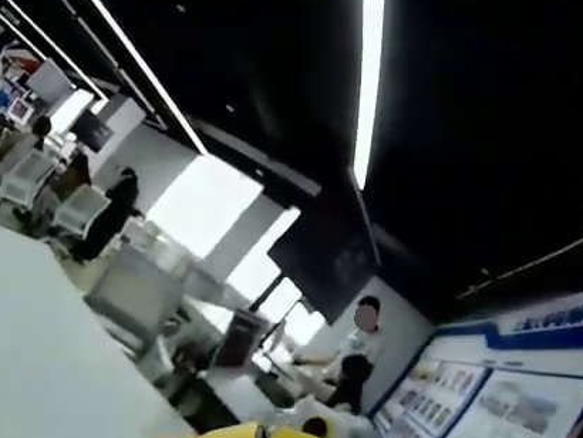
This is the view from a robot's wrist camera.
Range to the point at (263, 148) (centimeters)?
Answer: Roughly 459.6 centimeters
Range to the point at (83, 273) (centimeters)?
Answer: Roughly 277.9 centimeters
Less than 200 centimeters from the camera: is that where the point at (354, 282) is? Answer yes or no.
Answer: Yes
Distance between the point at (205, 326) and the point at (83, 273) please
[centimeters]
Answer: Roughly 187.6 centimeters
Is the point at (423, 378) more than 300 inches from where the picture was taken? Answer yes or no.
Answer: No
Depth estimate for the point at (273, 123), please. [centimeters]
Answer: Roughly 384.6 centimeters
